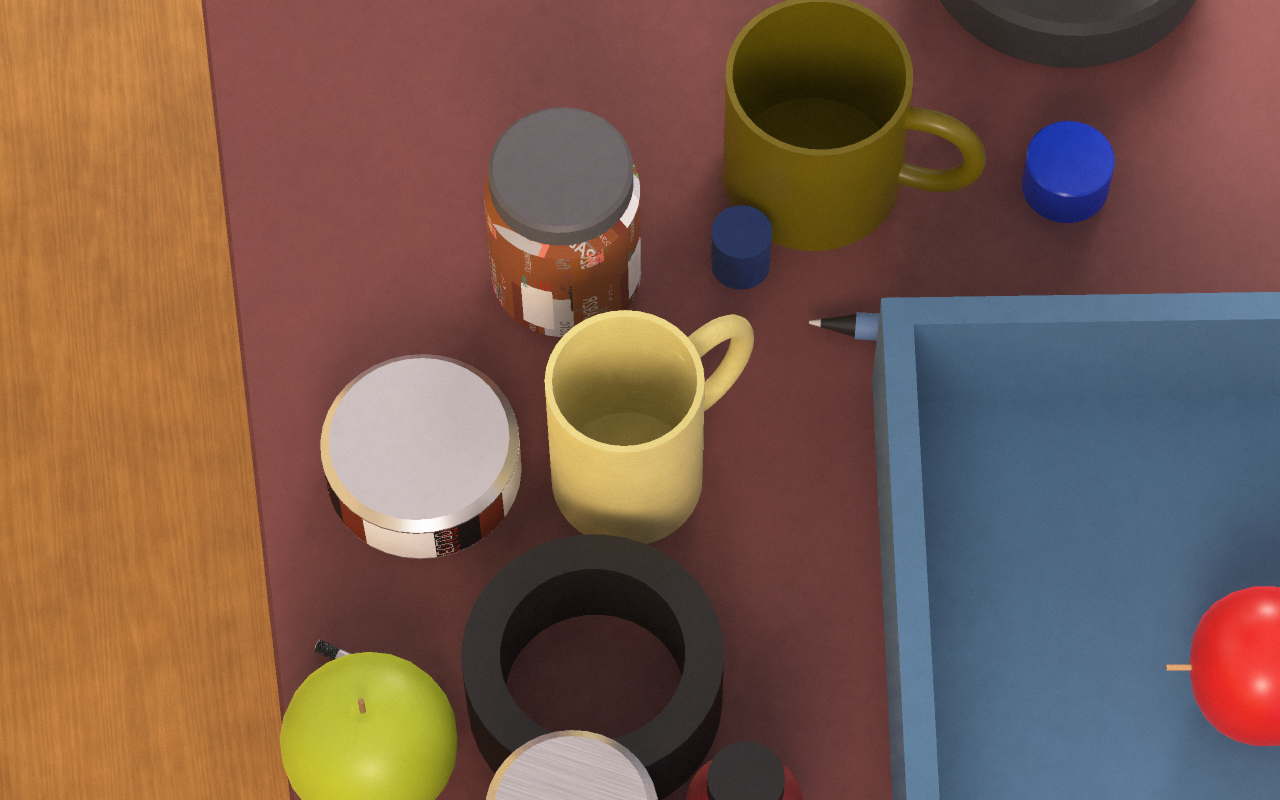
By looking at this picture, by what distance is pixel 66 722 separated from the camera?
2262 millimetres

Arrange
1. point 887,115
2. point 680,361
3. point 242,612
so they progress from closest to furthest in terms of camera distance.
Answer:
point 680,361 → point 887,115 → point 242,612

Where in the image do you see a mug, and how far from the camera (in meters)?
[629, 404], 1.519 meters

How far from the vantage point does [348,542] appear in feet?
4.931

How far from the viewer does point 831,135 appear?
1.588 metres

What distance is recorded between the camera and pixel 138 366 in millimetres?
2379

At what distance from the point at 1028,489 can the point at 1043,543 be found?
1.03 inches

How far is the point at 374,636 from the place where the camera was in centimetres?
148.3

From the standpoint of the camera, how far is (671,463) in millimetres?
1442

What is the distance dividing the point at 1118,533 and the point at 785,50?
26.2 cm

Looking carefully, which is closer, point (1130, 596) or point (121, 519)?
point (1130, 596)

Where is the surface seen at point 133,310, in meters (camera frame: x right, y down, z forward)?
(-0.348, -0.062, 2.398)

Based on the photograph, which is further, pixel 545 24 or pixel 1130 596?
pixel 545 24

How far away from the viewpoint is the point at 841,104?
62.83 inches

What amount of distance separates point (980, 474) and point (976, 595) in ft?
0.188

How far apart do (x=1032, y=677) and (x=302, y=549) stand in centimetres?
31.7

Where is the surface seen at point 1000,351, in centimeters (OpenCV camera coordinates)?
(15.4, -2.1, 148.7)

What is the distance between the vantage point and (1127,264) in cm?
156.2
